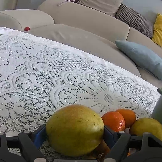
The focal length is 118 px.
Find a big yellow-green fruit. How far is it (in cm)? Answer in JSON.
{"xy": [74, 129], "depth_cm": 10.9}
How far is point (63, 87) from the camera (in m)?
0.246
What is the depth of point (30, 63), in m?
0.276
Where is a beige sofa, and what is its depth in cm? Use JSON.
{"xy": [82, 20], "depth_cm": 97.8}
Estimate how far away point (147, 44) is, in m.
1.020
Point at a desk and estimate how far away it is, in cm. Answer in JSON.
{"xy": [11, 81], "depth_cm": 20.9}
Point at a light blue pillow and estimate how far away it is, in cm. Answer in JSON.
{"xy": [144, 59], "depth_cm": 63.2}
